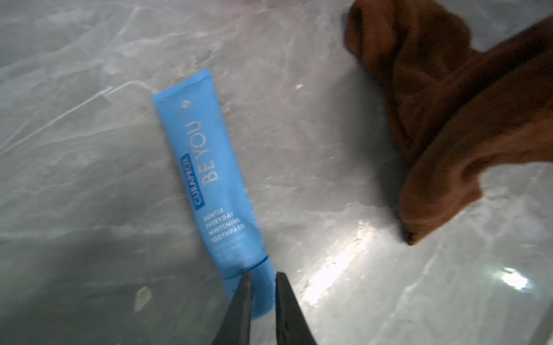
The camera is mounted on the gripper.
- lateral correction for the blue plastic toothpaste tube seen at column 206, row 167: left
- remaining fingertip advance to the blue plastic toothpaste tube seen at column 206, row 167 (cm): 4.2
